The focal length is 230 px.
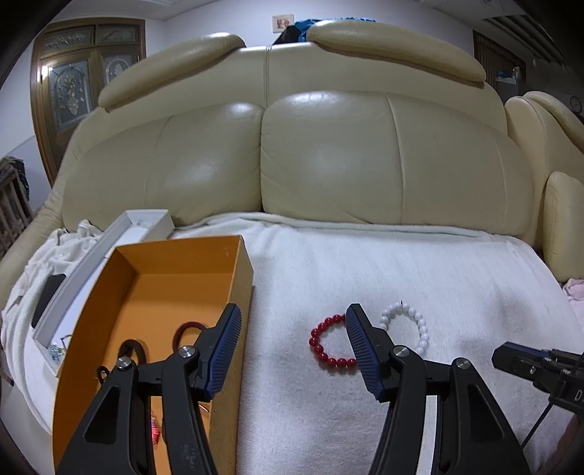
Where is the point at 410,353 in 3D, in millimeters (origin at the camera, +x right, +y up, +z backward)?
(46, -40, -72)

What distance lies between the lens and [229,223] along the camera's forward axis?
0.374 m

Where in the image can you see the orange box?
[234,278]

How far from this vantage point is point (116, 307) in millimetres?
235

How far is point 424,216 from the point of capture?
334mm

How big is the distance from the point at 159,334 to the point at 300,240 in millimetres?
238

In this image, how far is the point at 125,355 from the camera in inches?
7.27

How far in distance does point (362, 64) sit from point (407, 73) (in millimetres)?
113

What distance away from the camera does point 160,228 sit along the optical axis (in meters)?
0.344

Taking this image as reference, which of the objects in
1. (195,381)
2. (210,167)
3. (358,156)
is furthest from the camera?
(210,167)

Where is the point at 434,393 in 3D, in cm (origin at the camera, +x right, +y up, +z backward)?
(5.5, -5.5, -6.0)

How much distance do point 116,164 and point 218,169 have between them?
0.303 m

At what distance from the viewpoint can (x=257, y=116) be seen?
405 mm

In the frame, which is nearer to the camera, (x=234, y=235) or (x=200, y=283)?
(x=234, y=235)

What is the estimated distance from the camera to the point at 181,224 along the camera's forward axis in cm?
40.2

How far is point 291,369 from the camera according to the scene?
0.616 feet

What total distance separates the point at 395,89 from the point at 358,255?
0.409 meters

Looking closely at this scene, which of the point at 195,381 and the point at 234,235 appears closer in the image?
the point at 195,381
